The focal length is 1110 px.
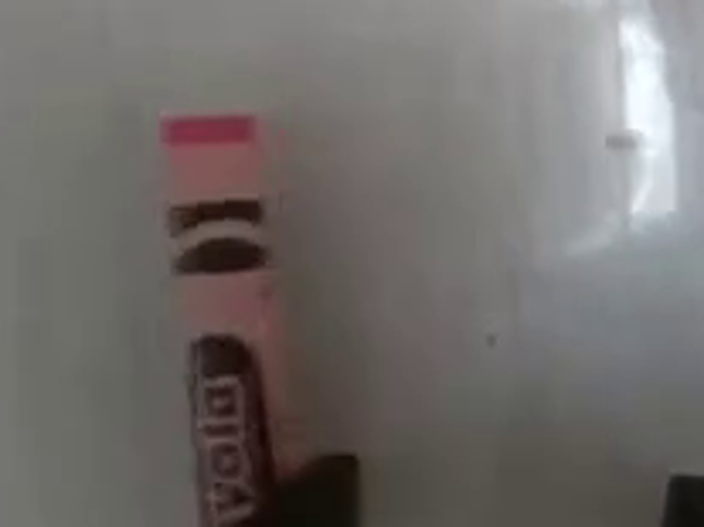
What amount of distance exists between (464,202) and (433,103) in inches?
0.45

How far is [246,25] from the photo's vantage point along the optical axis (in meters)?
0.13

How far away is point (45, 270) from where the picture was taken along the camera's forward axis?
0.425 ft

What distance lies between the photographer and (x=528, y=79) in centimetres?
12.4

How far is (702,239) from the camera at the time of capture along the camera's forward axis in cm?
12.3

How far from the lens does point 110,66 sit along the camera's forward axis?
0.418 ft

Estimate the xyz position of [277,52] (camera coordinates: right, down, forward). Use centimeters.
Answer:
(-0.8, -2.3, 12.6)

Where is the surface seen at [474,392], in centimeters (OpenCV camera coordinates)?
(1.4, 1.5, 12.7)

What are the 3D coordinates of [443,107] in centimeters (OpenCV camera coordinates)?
(1.0, -1.7, 12.4)

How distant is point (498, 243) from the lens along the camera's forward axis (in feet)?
0.41

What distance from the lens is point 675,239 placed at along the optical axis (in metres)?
0.12

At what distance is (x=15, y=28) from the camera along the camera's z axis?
12.8 cm

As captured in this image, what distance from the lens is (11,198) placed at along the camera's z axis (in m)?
0.13
